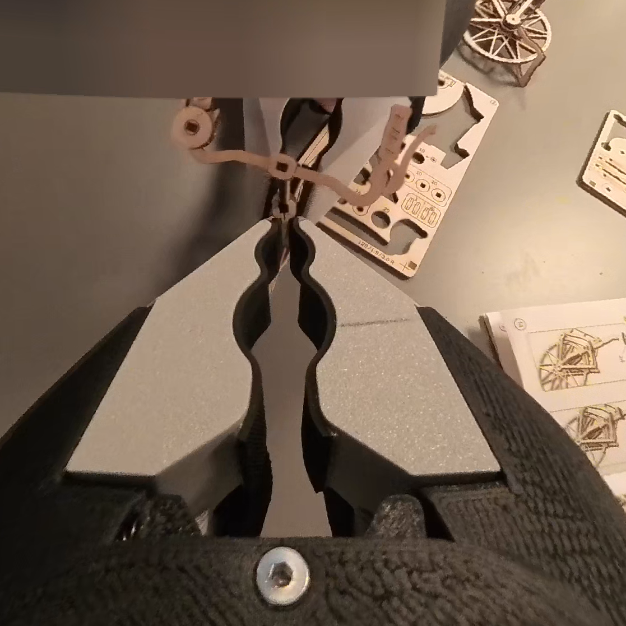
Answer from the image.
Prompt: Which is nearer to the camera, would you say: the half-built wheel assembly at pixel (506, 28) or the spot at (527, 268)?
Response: Going with the spot at (527, 268).

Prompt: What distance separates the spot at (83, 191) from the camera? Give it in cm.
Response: Roughly 22.1 cm.

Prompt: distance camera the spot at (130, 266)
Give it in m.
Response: Its depth is about 0.216 m.

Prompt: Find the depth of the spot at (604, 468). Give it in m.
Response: Roughly 0.246 m from the viewpoint.

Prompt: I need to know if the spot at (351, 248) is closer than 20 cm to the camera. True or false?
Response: False.

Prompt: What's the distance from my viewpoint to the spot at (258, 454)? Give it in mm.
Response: 204 mm from the camera.

